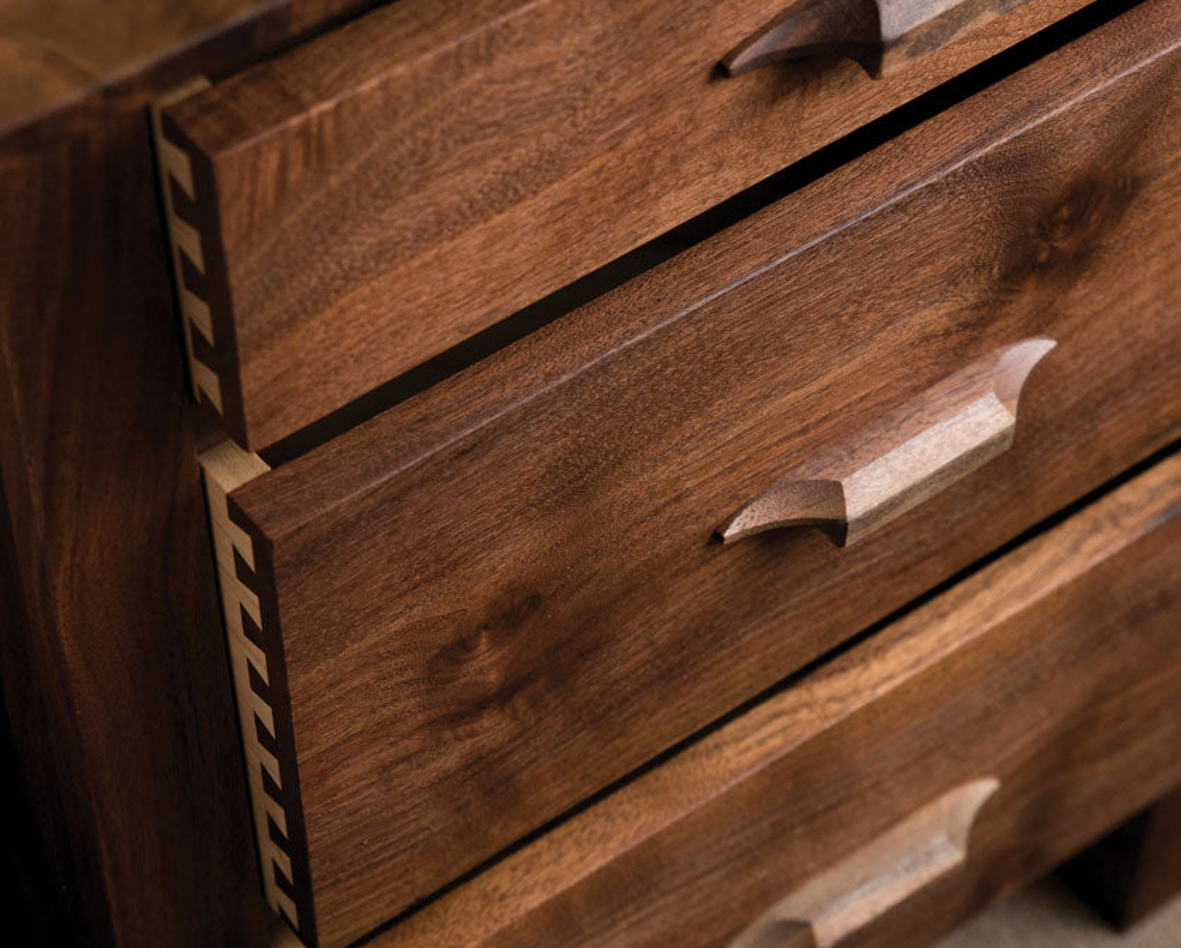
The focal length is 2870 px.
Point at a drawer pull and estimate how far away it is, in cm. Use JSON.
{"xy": [900, 454], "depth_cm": 94.0}
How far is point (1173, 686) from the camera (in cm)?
118.1
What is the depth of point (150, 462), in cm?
80.2
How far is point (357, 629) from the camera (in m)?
0.842
